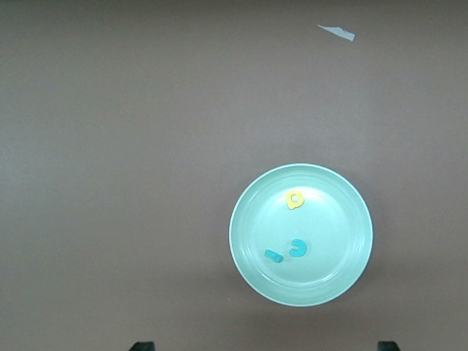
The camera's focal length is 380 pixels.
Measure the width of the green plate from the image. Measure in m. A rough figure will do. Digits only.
0.20

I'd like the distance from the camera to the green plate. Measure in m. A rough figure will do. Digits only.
0.54

